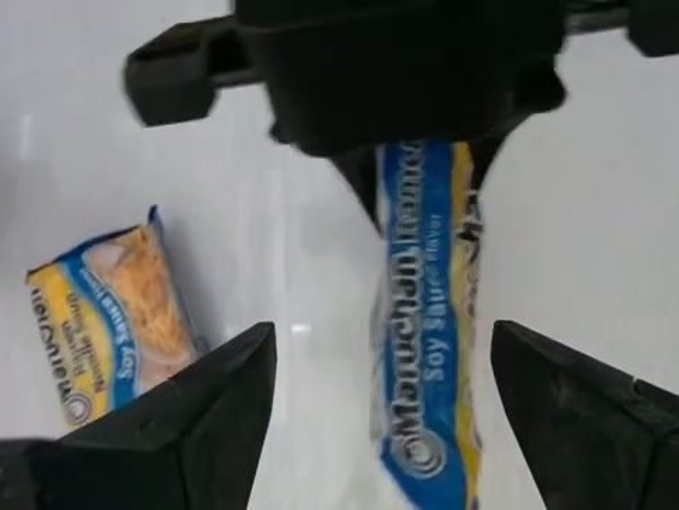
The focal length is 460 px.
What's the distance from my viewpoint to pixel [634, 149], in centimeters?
Somewhere near 31.7 cm.
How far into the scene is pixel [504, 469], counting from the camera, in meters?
The depth is 0.302 m.
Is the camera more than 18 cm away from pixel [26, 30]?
Yes.
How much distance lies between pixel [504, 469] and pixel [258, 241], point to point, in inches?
roughly 9.1 in
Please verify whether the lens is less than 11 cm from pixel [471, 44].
Yes.
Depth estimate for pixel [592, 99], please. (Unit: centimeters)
Close to 32.3 cm.
